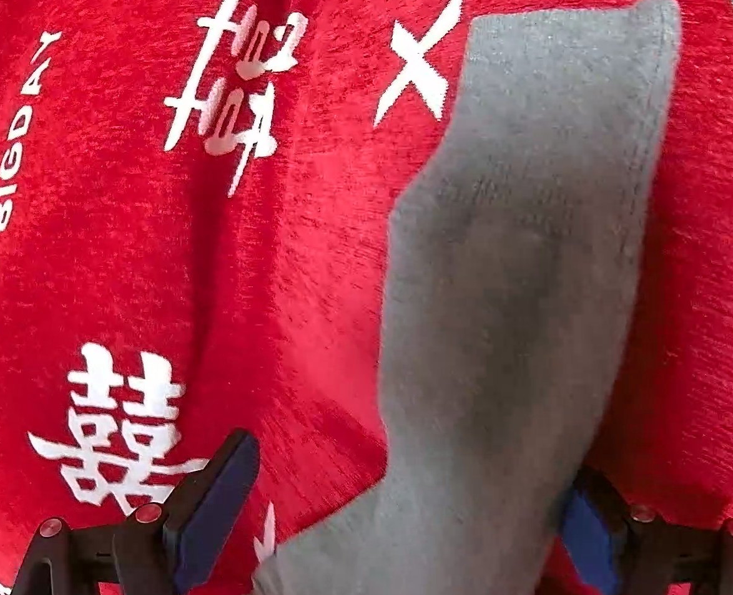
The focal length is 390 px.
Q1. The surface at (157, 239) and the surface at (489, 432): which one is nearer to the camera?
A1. The surface at (489, 432) is closer to the camera.

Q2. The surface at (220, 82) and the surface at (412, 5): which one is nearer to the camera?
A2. The surface at (412, 5) is closer to the camera.

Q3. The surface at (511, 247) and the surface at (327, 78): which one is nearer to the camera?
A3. The surface at (511, 247) is closer to the camera.

